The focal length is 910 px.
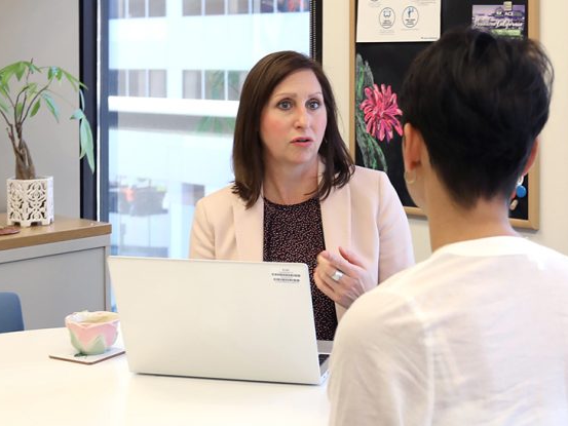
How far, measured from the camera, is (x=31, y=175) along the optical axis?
12.0ft

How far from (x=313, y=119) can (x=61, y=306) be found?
1640 mm

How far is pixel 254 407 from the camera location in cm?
174

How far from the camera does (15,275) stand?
135 inches

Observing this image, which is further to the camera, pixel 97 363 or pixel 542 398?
pixel 97 363

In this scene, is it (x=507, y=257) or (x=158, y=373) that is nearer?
(x=507, y=257)

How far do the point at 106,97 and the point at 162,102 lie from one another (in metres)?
0.35

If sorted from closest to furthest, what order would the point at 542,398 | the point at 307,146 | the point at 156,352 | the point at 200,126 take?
1. the point at 542,398
2. the point at 156,352
3. the point at 307,146
4. the point at 200,126

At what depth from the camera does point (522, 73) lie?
1.04m

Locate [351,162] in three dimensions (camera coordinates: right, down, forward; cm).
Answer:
(19, -14, 252)

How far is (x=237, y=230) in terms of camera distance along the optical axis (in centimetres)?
245

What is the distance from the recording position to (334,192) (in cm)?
246

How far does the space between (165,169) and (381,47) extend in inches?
57.3

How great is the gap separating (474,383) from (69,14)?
356 centimetres

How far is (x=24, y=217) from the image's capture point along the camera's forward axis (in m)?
3.60

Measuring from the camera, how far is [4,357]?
2082 millimetres

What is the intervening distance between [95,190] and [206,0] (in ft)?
3.54

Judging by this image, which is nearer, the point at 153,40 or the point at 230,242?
the point at 230,242

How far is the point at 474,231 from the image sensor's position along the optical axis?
1.08 metres

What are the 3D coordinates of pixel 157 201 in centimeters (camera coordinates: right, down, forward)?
(-60, -5, 431)

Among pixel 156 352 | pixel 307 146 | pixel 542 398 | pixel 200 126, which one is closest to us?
pixel 542 398

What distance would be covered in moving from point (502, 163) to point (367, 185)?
141 cm

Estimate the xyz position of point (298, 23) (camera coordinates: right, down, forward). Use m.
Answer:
(0.06, -0.77, 3.69)
